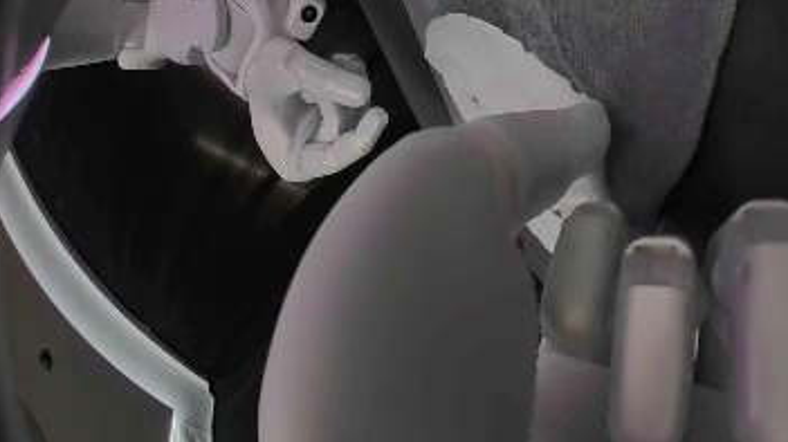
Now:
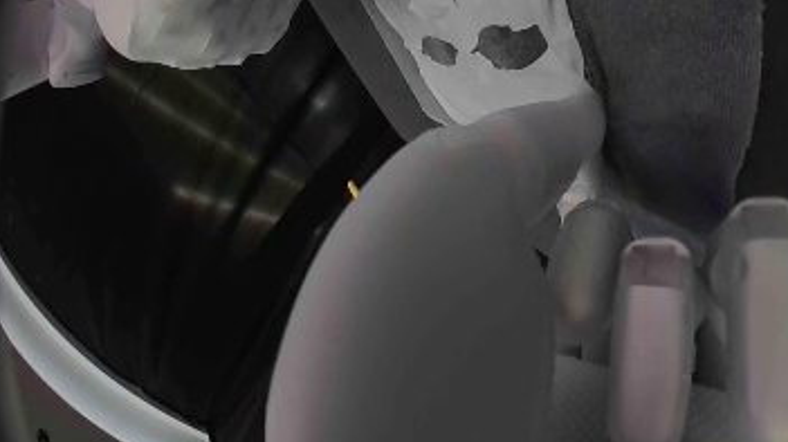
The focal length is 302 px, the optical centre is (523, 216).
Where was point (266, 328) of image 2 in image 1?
[281, 295]
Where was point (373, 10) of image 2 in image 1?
[446, 95]
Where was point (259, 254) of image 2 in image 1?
[283, 226]
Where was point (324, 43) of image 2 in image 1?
[369, 48]
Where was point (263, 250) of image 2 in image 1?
[288, 223]
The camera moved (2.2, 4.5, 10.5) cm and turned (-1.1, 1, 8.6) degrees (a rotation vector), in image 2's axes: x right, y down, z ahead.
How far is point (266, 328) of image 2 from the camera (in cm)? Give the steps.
Match in image 1: (281, 295)
Lens distortion: too large to triangulate
Estimated depth ≈ 90.1 cm
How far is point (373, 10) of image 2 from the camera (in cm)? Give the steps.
Match in image 1: (446, 95)
Lens distortion: too large to triangulate
Estimated depth ≈ 23.3 cm
